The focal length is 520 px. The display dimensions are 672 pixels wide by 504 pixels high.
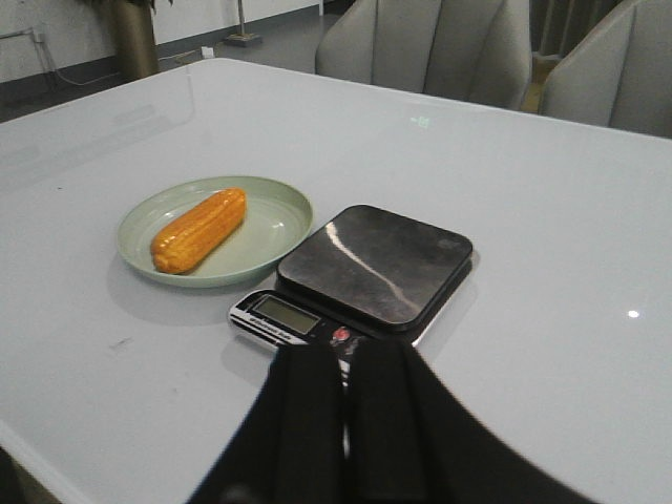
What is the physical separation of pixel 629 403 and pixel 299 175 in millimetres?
445

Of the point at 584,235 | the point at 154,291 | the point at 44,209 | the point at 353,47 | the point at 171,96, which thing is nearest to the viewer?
the point at 154,291

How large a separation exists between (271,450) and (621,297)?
18.60 inches

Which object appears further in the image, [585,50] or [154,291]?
[585,50]

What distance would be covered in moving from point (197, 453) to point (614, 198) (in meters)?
0.532

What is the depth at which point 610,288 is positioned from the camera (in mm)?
474

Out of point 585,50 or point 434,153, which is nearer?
point 434,153

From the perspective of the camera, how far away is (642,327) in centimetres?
43.2

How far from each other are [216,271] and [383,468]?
433mm

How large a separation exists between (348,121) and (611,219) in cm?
42.1

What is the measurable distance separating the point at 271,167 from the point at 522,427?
46.4 centimetres

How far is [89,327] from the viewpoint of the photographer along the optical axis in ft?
1.453

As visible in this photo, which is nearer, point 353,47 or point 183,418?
point 183,418

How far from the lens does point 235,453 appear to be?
0.074 m

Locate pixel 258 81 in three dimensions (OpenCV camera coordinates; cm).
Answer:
(-14.6, -31.3, 102.4)

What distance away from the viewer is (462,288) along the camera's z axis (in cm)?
47.6

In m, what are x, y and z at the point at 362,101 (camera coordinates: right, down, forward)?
(0.053, -0.245, 0.917)

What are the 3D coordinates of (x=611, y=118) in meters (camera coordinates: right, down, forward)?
(0.544, -0.237, 1.018)

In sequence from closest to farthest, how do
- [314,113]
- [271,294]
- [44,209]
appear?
1. [271,294]
2. [44,209]
3. [314,113]

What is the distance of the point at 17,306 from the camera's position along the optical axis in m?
0.468

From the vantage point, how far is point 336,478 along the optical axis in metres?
0.070

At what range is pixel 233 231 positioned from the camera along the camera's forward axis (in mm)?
550

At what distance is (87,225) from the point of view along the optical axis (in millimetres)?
582
